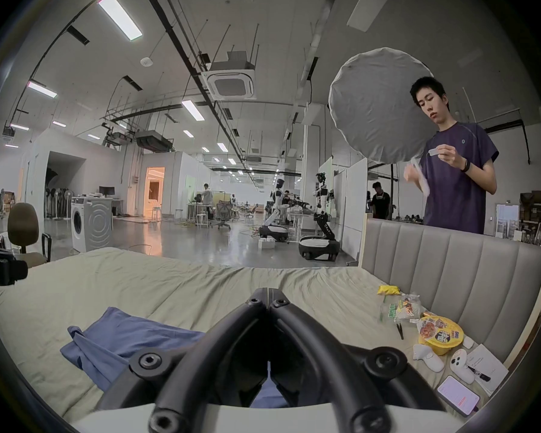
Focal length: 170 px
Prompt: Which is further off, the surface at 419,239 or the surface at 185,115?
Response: The surface at 185,115.

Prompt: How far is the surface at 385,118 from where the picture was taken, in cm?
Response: About 84.7 centimetres.

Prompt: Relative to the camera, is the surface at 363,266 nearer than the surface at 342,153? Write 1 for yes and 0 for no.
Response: 1

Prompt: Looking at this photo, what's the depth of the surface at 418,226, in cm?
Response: About 62.1 centimetres.

